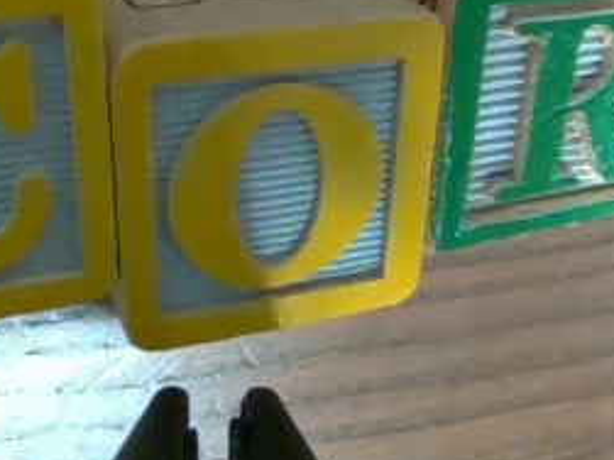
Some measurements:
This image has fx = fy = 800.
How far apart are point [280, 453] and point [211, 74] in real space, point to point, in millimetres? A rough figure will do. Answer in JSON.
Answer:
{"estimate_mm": 37}
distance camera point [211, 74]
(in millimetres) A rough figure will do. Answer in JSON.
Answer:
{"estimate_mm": 61}
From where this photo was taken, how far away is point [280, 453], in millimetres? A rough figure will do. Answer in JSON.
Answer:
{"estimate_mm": 77}
